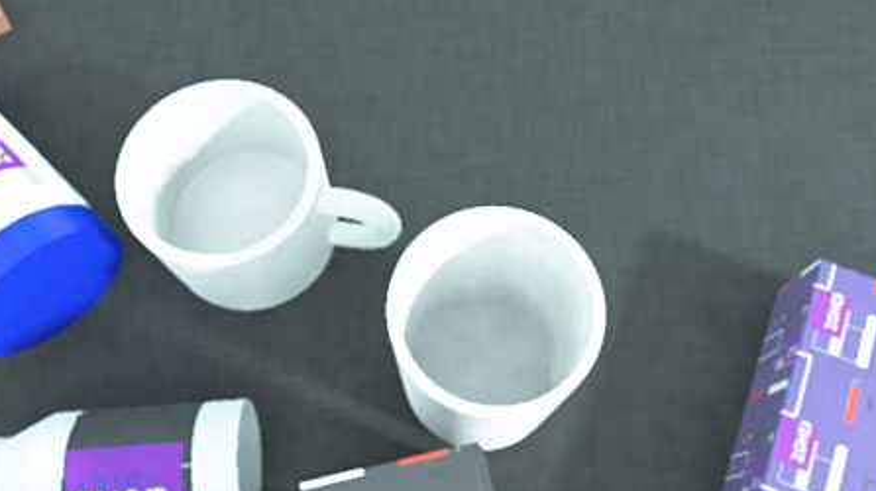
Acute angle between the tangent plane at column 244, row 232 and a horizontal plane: 0°
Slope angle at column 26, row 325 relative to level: 90°
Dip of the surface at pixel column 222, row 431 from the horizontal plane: 24°
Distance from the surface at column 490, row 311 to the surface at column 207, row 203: 13.0 centimeters
